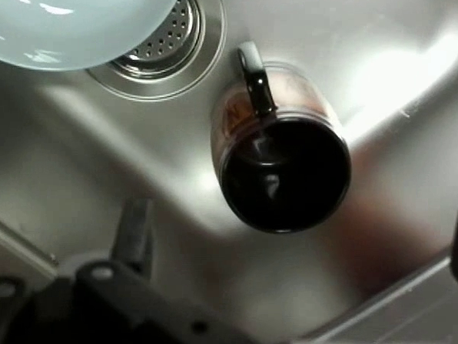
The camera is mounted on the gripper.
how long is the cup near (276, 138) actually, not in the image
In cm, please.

14.7 centimeters

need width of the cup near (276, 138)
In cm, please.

9.0 centimeters

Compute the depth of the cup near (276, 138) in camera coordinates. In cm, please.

38.8 centimeters

